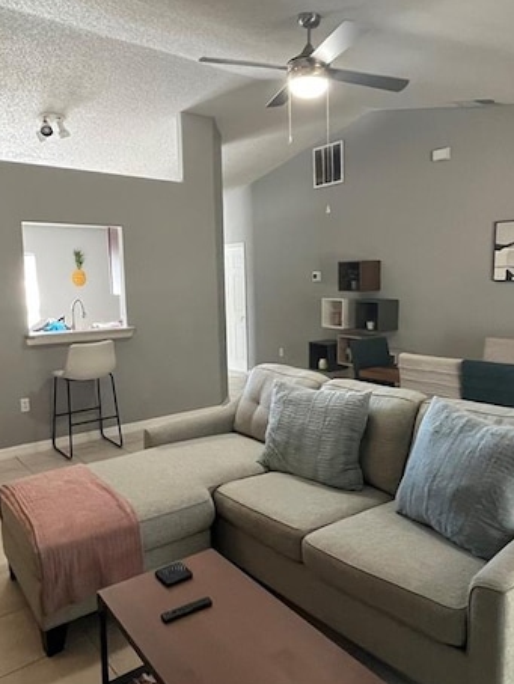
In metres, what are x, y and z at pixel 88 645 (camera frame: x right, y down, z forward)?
(-0.67, 1.22, 2.08)

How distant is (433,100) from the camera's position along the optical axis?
443 centimetres

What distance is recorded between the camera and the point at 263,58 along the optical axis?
11.8 ft

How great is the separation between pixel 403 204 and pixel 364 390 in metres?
3.66

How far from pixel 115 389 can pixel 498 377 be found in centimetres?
331

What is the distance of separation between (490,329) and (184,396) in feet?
10.1

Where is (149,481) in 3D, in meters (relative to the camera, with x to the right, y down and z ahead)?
(-0.51, 0.67, 2.48)

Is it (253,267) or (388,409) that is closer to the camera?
(388,409)

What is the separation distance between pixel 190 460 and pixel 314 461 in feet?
2.24

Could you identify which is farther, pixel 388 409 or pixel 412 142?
pixel 412 142

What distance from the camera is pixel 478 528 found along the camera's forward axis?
176cm

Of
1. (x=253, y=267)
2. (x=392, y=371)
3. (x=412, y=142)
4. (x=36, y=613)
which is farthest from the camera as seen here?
(x=253, y=267)

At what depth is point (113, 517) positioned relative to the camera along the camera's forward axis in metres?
2.15

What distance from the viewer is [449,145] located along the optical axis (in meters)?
5.08

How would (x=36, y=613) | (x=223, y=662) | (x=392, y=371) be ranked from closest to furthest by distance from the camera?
1. (x=223, y=662)
2. (x=36, y=613)
3. (x=392, y=371)

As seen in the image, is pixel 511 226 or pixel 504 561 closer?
pixel 504 561

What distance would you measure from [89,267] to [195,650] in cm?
719

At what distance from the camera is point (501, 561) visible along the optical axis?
1545mm

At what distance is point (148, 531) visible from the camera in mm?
2232

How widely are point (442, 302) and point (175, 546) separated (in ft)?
13.0

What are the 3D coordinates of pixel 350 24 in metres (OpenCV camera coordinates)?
(0.43, -1.43, 2.37)

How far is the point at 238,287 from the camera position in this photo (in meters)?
8.08

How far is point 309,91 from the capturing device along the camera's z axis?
9.48ft
